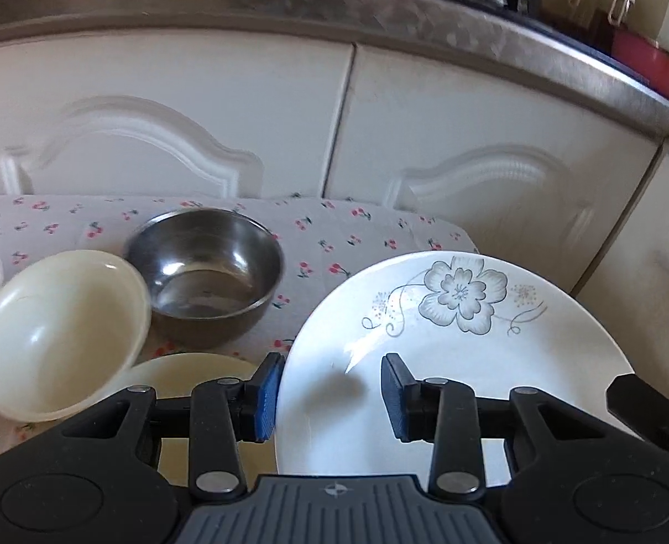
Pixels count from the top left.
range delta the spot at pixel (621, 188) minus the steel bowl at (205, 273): 0.14 m
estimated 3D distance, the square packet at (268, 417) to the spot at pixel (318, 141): Not in frame
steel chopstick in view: N
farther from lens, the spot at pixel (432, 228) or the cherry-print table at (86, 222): The spot at pixel (432, 228)
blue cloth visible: N
